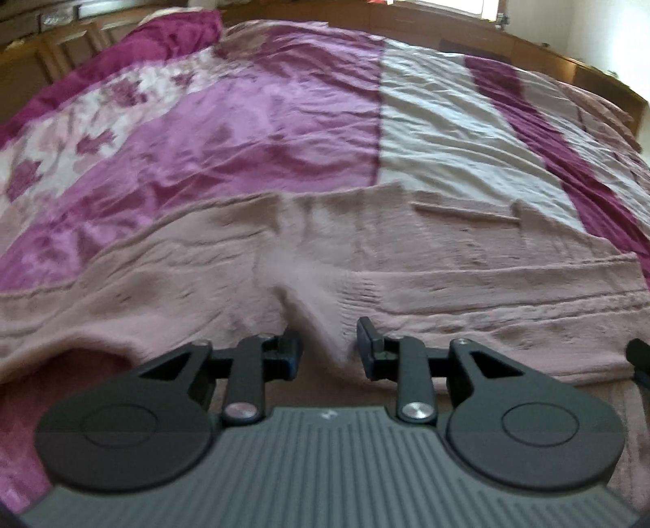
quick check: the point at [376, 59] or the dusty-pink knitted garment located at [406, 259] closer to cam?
The dusty-pink knitted garment located at [406, 259] is nearer.

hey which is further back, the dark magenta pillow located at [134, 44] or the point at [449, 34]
The point at [449, 34] is the farther one.

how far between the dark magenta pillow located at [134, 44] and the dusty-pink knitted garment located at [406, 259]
Best guess: 93.2 centimeters.

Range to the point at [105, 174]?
Its depth is about 33.2 centimeters.

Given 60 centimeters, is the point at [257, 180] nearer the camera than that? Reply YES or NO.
YES

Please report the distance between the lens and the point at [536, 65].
It's roughly 162.2 centimeters from the lens.

